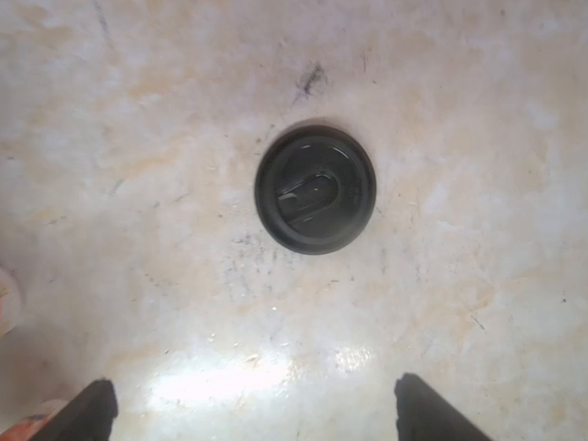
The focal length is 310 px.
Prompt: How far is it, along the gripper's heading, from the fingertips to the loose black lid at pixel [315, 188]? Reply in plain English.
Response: 6 inches or so.

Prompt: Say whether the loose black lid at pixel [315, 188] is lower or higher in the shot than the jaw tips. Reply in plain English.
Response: The loose black lid at pixel [315, 188] is higher in the shot.

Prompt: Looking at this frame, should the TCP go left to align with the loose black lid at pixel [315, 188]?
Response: No.

